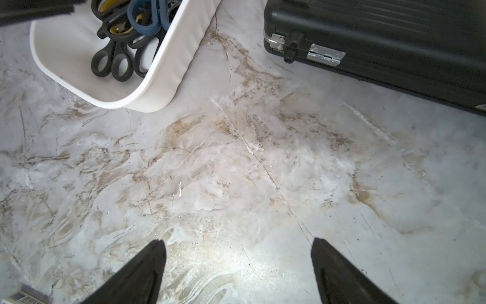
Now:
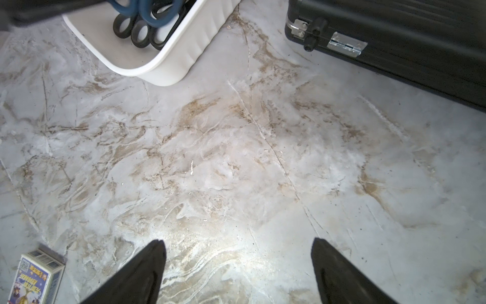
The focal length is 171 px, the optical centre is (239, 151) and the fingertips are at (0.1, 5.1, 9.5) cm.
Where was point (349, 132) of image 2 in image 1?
[337, 141]
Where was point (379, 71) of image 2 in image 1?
[361, 77]
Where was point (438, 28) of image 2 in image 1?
[411, 35]
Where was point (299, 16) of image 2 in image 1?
[276, 30]
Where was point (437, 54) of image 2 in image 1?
[413, 60]
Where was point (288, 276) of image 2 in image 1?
[288, 296]
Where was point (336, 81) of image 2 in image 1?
[319, 90]
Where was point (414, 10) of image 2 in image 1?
[387, 18]
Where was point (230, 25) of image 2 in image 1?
[209, 42]
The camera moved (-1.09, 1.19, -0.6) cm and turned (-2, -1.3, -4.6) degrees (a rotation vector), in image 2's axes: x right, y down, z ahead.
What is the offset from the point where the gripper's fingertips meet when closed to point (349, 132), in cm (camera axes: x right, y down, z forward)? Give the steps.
Match in image 1: (337, 141)
Lens distortion: small, but non-square pixels can throw off triangulation
Estimated depth ≈ 19.9 cm
Right of the camera ≈ 12.9 cm
Down from the camera ≈ -2.0 cm
Offset = (right, down, depth) - fingertips = (12.9, -2.0, 19.9) - (0.1, 5.1, 9.5) = (12.8, -7.1, 10.4) cm
Would the fingertips close on that exact spot? no
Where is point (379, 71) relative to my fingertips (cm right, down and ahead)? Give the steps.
Match in image 1: (361, 77)
Lens distortion: small
Without the rotation = (361, 77) rotated by (2, 1.3, 4.6) degrees = (375, 79)
Shift in y = 79 - 71 = 8 px, too small to triangulate
Estimated depth ≈ 18.5 cm
Right of the camera ≈ 15.3 cm
Down from the camera ≈ -8.1 cm
Offset = (right, down, depth) - fingertips = (15.3, -8.1, 18.5) - (0.1, 5.1, 9.5) = (15.2, -13.2, 9.0) cm
Would the fingertips close on that exact spot? no
